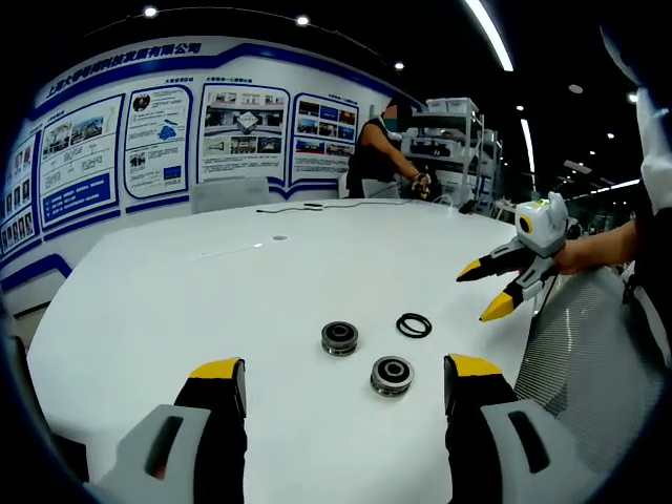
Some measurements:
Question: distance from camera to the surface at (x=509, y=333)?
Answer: 25.4 cm

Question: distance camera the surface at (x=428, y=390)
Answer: 18.4 cm

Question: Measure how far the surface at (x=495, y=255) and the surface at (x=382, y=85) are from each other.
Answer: 346.5 cm

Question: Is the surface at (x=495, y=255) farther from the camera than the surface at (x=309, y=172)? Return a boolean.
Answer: false

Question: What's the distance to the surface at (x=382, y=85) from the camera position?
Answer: 256.9 cm

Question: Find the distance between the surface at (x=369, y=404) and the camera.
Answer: 17.1 cm

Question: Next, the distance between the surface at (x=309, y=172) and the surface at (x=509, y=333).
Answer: 256.0 cm

